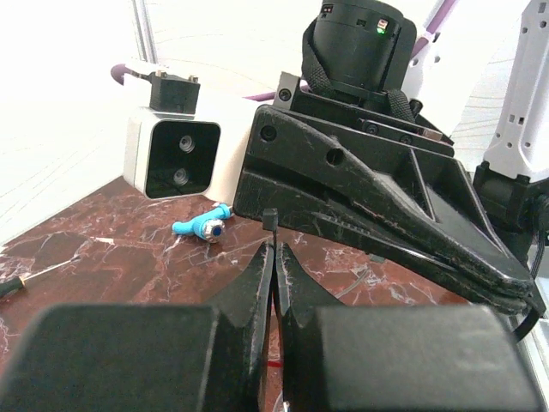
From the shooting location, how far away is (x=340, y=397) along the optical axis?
0.095 ft

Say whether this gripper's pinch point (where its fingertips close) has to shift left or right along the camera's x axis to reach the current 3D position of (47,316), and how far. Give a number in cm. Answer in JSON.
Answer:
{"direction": "left", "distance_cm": 1.7}

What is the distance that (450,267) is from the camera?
0.374ft

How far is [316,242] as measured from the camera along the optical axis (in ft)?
1.719

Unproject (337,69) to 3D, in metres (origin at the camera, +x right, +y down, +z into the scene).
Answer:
(0.040, -0.090, 0.217)

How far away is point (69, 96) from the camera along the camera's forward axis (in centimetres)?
65.3

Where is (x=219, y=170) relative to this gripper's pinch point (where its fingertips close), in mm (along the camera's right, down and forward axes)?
(-25, -38, 35)

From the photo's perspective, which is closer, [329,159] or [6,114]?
[329,159]

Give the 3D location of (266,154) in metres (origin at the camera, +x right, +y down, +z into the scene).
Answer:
(-0.004, -0.024, 0.153)

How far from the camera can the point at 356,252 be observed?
19.62 inches

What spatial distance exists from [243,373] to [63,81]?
0.757m

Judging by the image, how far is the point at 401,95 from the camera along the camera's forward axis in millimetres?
225

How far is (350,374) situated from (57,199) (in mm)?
765

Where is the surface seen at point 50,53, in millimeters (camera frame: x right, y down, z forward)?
(-410, -279, 604)

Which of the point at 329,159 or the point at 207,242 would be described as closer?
the point at 329,159

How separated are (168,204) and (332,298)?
1.965 ft

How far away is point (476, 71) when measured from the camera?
25.7 centimetres

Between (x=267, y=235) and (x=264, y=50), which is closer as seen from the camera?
(x=267, y=235)

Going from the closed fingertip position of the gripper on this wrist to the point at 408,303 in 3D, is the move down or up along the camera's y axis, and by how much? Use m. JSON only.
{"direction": "down", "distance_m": 0.101}

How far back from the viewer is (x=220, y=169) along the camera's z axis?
0.604ft

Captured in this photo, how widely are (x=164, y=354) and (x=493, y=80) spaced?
2.514ft

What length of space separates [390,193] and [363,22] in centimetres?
13.3

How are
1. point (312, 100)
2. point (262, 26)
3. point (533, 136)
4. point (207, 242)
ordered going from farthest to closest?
1. point (262, 26)
2. point (207, 242)
3. point (533, 136)
4. point (312, 100)

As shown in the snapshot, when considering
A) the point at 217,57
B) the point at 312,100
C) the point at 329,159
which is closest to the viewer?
the point at 329,159

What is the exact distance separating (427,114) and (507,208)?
0.743 feet

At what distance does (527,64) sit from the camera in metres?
0.330

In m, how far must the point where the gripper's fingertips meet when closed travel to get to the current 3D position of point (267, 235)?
0.396
